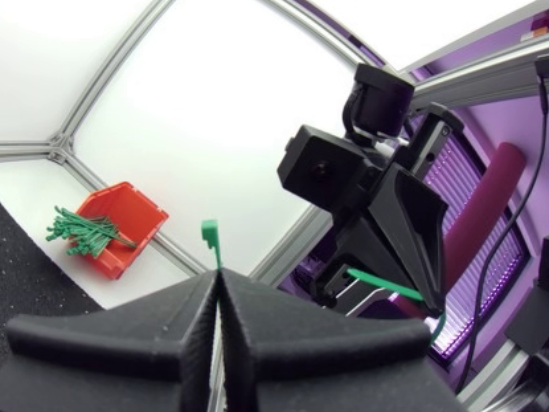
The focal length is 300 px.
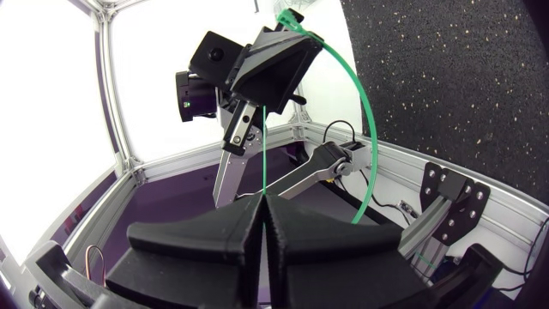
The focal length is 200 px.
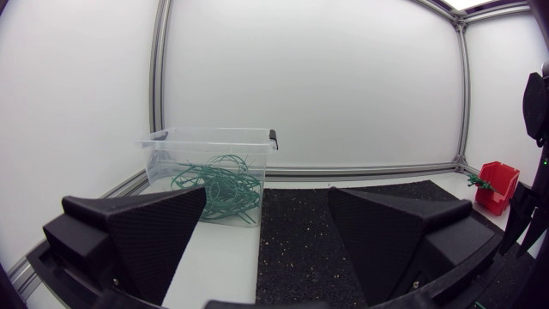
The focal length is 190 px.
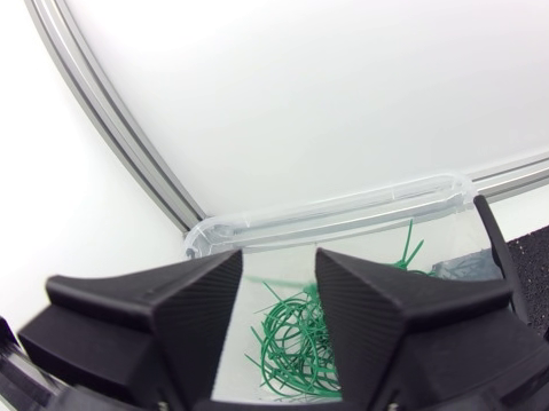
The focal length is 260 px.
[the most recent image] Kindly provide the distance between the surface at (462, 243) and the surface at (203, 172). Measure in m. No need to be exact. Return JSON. {"estimate_m": 0.40}
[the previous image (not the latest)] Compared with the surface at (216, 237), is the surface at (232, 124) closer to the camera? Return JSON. {"estimate": false}
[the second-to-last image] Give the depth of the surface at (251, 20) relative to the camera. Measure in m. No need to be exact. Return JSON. {"estimate_m": 0.54}
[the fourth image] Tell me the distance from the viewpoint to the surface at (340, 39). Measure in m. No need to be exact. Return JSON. {"estimate_m": 0.23}
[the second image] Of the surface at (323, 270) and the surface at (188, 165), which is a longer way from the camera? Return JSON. {"estimate": "surface at (188, 165)"}
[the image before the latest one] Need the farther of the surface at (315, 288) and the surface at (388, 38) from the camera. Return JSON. {"estimate": "surface at (388, 38)"}
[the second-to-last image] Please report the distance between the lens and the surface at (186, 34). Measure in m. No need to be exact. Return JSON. {"estimate_m": 0.55}
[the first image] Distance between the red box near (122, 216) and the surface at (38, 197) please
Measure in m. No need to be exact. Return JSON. {"estimate_m": 0.22}
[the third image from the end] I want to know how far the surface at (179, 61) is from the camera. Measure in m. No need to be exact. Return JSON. {"estimate_m": 0.65}
